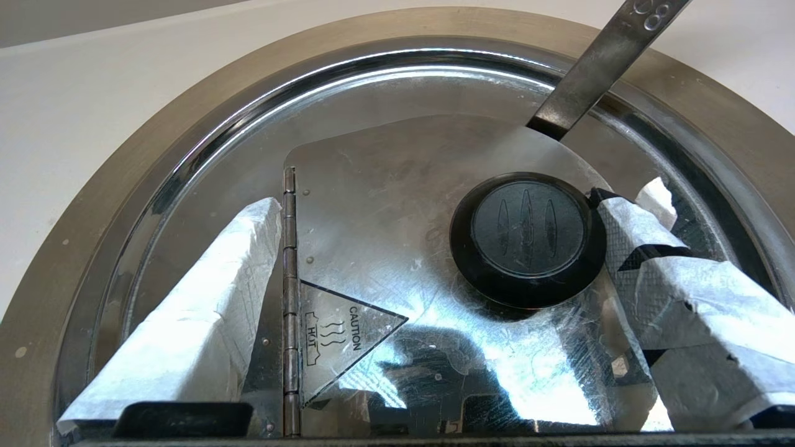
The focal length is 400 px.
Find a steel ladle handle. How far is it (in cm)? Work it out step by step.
Pixel: (644, 17)
Opposite edges: (589, 45), (621, 75)
Size in the image = sqrt((621 - 589)^2 + (75 - 45)^2) = 44 px
True size: about 1.4 cm
Depth = focal length * true size / size in the image = 400 * 1.4 / 44 = 12.7 cm
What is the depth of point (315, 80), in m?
0.18
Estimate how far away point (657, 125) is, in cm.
16.0
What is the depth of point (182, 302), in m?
0.08
